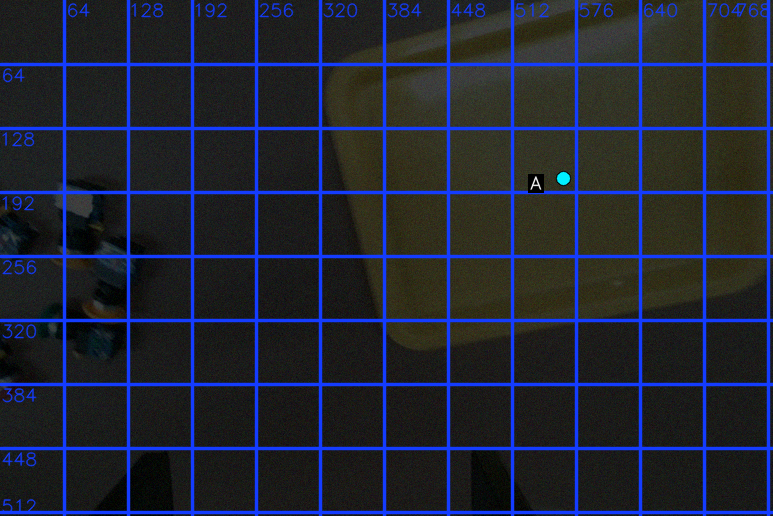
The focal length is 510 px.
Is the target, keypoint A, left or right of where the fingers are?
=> right
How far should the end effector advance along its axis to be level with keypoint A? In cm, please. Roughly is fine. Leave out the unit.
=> 29
